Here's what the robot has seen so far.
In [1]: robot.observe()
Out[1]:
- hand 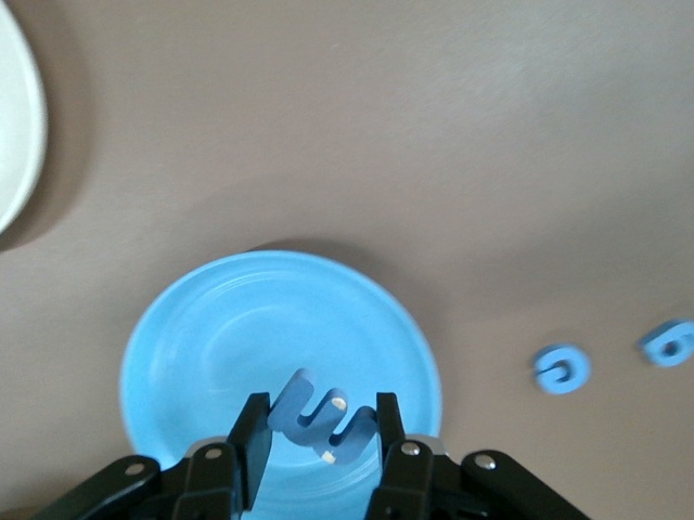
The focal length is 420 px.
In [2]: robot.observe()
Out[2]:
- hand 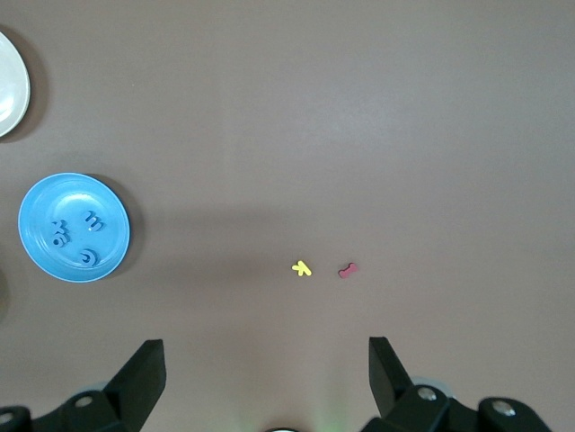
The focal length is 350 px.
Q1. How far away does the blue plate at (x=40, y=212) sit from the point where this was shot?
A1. 61.8 cm

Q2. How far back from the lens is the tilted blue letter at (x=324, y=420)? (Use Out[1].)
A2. 14.8 cm

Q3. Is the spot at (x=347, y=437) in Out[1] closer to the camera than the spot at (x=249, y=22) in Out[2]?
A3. yep

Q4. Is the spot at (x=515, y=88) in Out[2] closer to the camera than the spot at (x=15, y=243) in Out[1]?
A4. nope

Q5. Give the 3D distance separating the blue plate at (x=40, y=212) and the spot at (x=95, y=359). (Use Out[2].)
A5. 30.2 cm

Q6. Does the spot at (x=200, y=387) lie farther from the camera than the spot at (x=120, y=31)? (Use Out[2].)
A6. yep

